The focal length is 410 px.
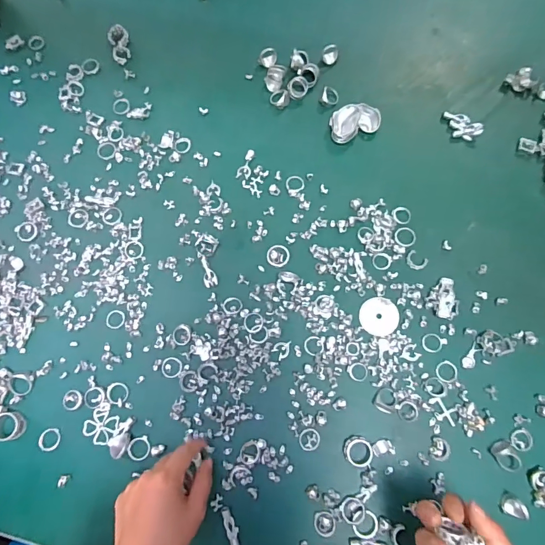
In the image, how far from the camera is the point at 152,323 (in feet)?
1.504

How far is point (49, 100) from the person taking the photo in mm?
543

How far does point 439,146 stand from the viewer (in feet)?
1.704

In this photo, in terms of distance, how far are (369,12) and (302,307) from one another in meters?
0.446

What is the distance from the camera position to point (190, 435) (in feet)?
1.383

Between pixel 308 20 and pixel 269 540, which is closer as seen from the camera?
pixel 269 540

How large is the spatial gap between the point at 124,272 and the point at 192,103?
0.245 meters

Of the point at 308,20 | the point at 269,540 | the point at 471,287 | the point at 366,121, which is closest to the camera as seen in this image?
the point at 269,540

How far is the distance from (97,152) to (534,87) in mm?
574

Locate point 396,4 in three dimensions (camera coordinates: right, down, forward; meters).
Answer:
(0.178, -0.386, 0.588)

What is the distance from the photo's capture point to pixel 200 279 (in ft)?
1.544

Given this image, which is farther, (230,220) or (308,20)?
(308,20)

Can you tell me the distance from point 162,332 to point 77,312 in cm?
10.3

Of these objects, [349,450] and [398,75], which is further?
[398,75]

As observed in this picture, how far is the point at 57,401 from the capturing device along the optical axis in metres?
0.435

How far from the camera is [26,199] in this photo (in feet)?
1.663

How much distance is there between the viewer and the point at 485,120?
1.729 feet

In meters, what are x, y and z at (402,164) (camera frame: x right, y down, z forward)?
(0.164, -0.135, 0.512)

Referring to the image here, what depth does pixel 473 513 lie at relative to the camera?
1.010 ft

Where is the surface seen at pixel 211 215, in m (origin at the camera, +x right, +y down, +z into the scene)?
(-0.074, -0.069, 0.494)

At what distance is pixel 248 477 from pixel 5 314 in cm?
32.4

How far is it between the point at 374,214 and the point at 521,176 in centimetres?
19.4

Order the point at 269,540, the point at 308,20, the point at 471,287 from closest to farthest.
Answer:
the point at 269,540 < the point at 471,287 < the point at 308,20
